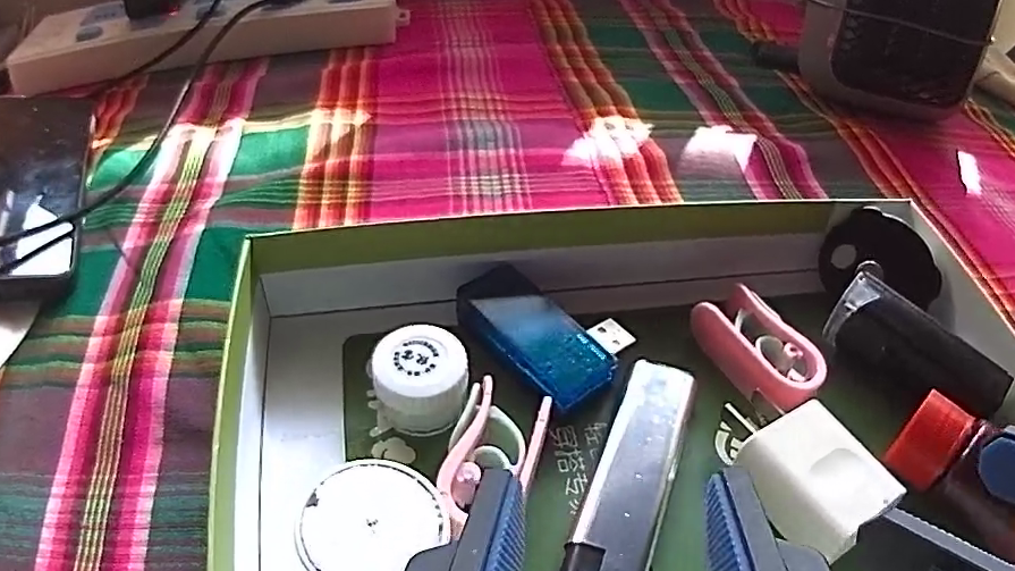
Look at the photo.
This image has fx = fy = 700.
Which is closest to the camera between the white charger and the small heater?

the white charger

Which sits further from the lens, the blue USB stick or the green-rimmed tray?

the blue USB stick

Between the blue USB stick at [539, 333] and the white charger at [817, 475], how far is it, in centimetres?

~9.0cm

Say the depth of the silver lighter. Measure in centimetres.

~18.1cm

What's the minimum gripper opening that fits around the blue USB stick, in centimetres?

~2.5cm

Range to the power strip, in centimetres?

~32.8cm

